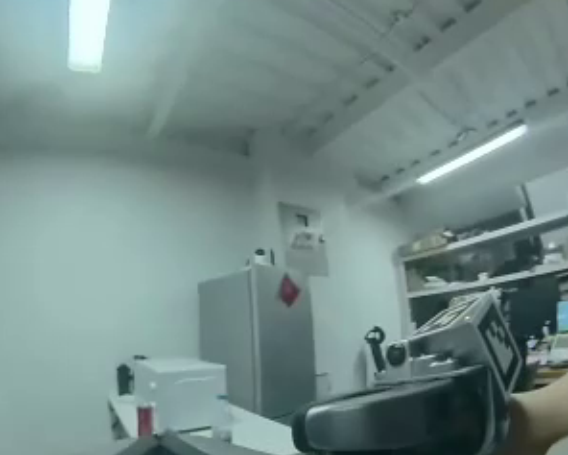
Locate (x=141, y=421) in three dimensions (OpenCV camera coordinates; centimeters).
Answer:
(-43.4, 65.7, 74.8)

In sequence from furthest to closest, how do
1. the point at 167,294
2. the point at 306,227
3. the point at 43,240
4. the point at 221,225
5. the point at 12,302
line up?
the point at 306,227 → the point at 221,225 → the point at 167,294 → the point at 43,240 → the point at 12,302

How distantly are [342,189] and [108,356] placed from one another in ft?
9.291

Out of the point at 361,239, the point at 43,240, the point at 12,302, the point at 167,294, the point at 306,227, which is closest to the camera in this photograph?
the point at 12,302

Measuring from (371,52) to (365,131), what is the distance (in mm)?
968

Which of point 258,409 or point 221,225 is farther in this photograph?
point 221,225

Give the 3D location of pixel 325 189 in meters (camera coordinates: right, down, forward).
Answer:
(0.418, -0.385, 3.126)

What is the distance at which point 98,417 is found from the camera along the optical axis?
126.0cm

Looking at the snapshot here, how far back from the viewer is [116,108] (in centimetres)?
205.4

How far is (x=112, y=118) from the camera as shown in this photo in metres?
2.058

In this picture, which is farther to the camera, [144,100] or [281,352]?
[144,100]

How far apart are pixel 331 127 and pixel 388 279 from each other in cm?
182.4

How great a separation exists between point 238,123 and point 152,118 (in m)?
0.835

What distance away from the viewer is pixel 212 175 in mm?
2470

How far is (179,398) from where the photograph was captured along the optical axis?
3.035 ft

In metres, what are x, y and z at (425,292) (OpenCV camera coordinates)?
(1.703, 0.703, 3.552)

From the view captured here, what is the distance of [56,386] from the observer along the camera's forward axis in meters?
1.159

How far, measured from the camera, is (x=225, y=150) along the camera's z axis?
8.824ft

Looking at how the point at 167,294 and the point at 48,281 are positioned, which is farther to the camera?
the point at 167,294

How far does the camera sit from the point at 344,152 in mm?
3440

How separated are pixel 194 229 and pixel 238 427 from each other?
1.497m

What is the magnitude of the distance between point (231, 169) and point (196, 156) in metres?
0.340

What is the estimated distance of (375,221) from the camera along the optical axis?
3.761 meters
